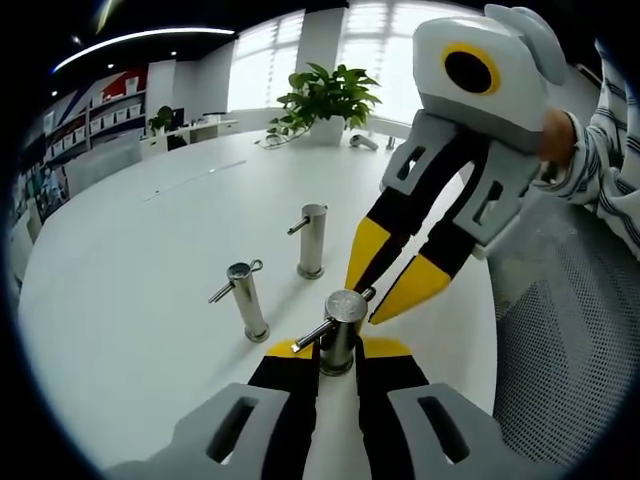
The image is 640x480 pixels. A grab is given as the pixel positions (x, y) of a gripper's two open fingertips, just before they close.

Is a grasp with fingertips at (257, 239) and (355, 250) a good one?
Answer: No

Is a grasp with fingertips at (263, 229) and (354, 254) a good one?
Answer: No

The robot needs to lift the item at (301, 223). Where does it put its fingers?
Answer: [[260, 257], [343, 228]]

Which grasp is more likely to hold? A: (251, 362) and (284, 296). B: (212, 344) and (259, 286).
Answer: B

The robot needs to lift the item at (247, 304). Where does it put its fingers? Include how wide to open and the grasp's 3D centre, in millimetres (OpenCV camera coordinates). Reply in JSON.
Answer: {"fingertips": [[220, 303], [269, 322]], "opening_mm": 36, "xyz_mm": [-54, 41, 115]}

